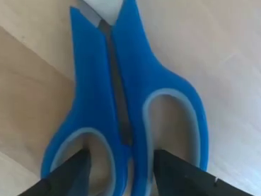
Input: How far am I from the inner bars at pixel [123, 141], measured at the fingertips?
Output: 1.6 cm.
